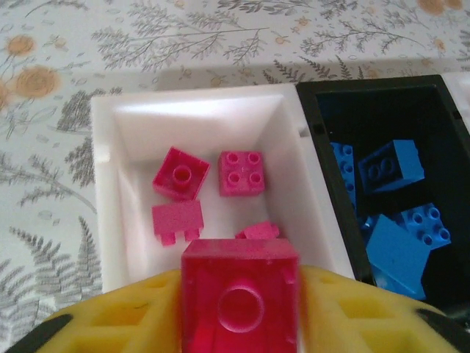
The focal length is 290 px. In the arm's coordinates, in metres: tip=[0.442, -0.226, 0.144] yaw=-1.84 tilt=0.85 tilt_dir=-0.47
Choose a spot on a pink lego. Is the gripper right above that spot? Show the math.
Pink lego: pixel (240, 282)
Spot straight below the gripper: (242, 281)
Error right in the picture ≈ -0.005 m
Error up in the picture ≈ 0.000 m
Picture right, in the arm's axes = (cos(yaw), sin(yaw)) = (cos(-1.84), sin(-1.84)) = (-0.266, -0.964)
Picture up, in the arm's axes = (-sin(yaw), cos(yaw)) = (0.964, -0.266)
Move = error right × picture right + error up × picture up = -0.005 × (-0.266, -0.964) + 0.000 × (0.964, -0.266) = (0.001, 0.005) m
Goal = tip + move = (0.442, -0.226) + (0.001, 0.005) = (0.443, -0.221) m
Distance to move = √(0.001² + 0.005²) = 0.005 m
Lined up (within 0.02 m)? 0.005 < 0.02, so yes
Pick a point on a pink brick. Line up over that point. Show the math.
Pink brick: pixel (240, 168)
Spot straight below the gripper: (242, 281)
Error right in the picture ≈ 0.022 m
Error up in the picture ≈ 0.083 m
Picture right, in the arm's axes = (cos(yaw), sin(yaw)) = (cos(-1.84), sin(-1.84)) = (-0.266, -0.964)
Picture up, in the arm's axes = (-sin(yaw), cos(yaw)) = (0.964, -0.266)
Move = error right × picture right + error up × picture up = 0.022 × (-0.266, -0.964) + 0.083 × (0.964, -0.266) = (0.074, -0.043) m
Goal = tip + move = (0.442, -0.226) + (0.074, -0.043) = (0.516, -0.269) m
Distance to move = √(0.074² + (-0.043)²) = 0.086 m
Already lined up (within 0.02 m)? 0.086 ≥ 0.02, so no
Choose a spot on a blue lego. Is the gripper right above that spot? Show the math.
Blue lego: pixel (392, 168)
Spot straight below the gripper: (242, 281)
Error right in the picture ≈ 0.137 m
Error up in the picture ≈ 0.082 m
Picture right, in the arm's axes = (cos(yaw), sin(yaw)) = (cos(-1.84), sin(-1.84)) = (-0.266, -0.964)
Picture up, in the arm's axes = (-sin(yaw), cos(yaw)) = (0.964, -0.266)
Move = error right × picture right + error up × picture up = 0.137 × (-0.266, -0.964) + 0.082 × (0.964, -0.266) = (0.043, -0.154) m
Goal = tip + move = (0.442, -0.226) + (0.043, -0.154) = (0.485, -0.380) m
Distance to move = √(0.043² + (-0.154)²) = 0.160 m
Lined up (within 0.02 m)? 0.160 ≥ 0.02, so no
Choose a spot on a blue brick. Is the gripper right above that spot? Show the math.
Blue brick: pixel (395, 253)
Spot straight below the gripper: (242, 281)
Error right in the picture ≈ 0.106 m
Error up in the picture ≈ 0.017 m
Picture right, in the arm's axes = (cos(yaw), sin(yaw)) = (cos(-1.84), sin(-1.84)) = (-0.266, -0.964)
Picture up, in the arm's axes = (-sin(yaw), cos(yaw)) = (0.964, -0.266)
Move = error right × picture right + error up × picture up = 0.106 × (-0.266, -0.964) + 0.017 × (0.964, -0.266) = (-0.012, -0.107) m
Goal = tip + move = (0.442, -0.226) + (-0.012, -0.107) = (0.430, -0.333) m
Distance to move = √((-0.012)² + (-0.107)²) = 0.108 m
Lined up (within 0.02 m)? 0.108 ≥ 0.02, so no
